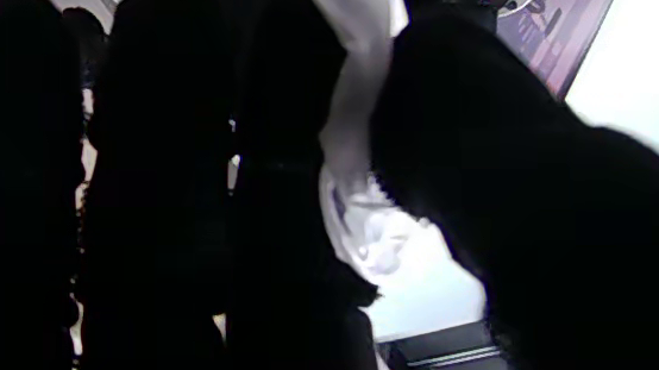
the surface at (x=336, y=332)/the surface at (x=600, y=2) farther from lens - The surface at (x=600, y=2)
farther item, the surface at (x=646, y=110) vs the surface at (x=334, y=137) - The surface at (x=646, y=110)
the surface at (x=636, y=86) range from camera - 238 cm
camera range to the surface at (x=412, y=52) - 9 cm
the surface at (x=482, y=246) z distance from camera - 8 cm
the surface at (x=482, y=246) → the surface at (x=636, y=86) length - 249 cm
